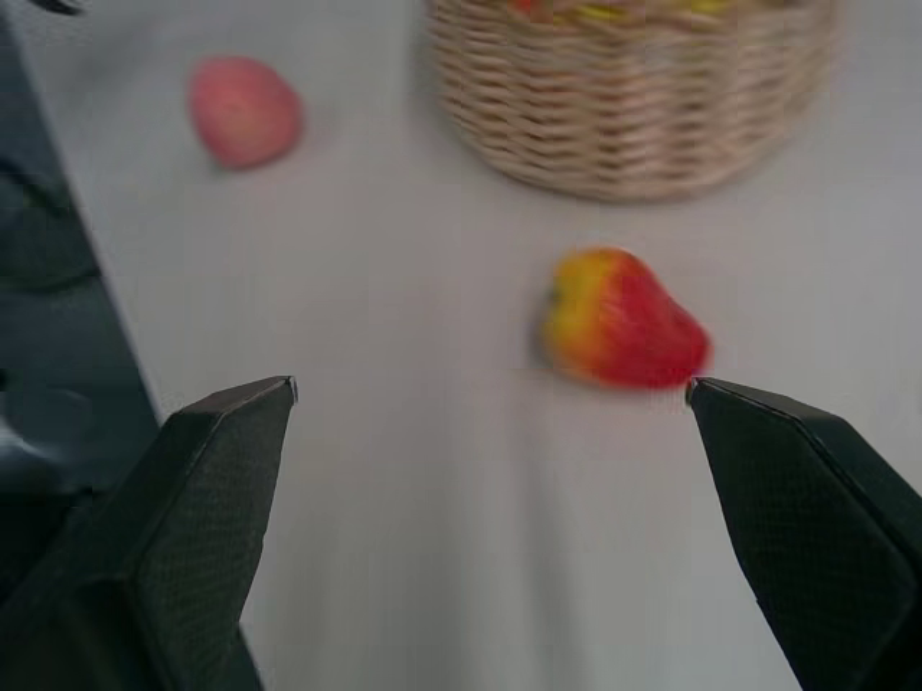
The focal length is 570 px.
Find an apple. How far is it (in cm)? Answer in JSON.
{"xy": [621, 320], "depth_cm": 19.7}
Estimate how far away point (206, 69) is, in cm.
29.9
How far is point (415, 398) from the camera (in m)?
0.24
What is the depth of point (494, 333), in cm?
24.7
